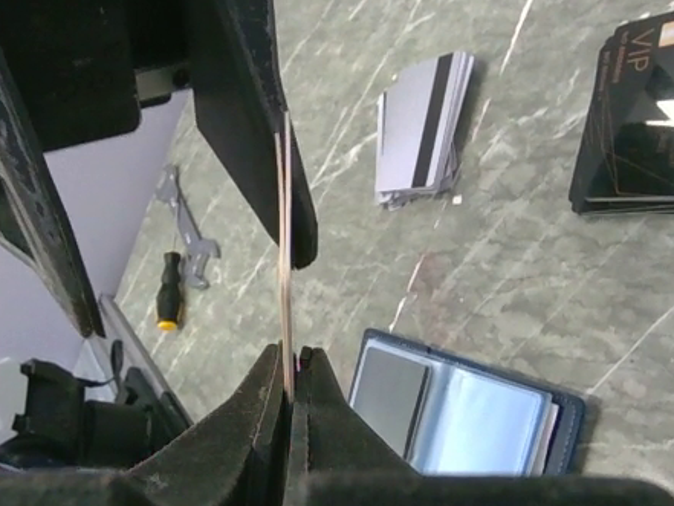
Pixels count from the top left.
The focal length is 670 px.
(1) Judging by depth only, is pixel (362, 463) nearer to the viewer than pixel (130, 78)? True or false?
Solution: true
